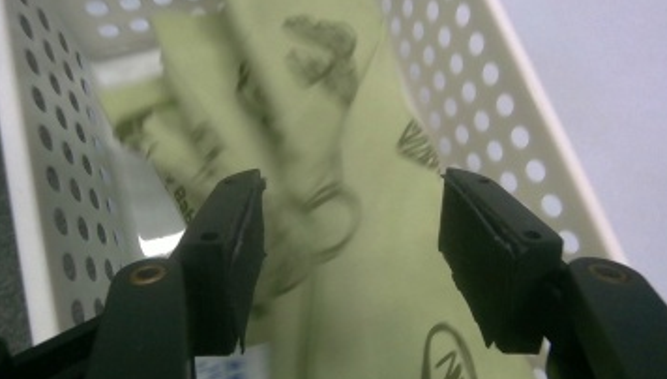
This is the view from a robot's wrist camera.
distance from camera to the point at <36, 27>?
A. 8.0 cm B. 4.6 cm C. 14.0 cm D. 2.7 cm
C. 14.0 cm
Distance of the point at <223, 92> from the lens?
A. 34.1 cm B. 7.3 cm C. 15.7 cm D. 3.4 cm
C. 15.7 cm
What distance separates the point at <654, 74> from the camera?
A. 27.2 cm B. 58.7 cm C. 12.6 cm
A. 27.2 cm
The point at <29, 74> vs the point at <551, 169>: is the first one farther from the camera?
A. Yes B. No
B. No
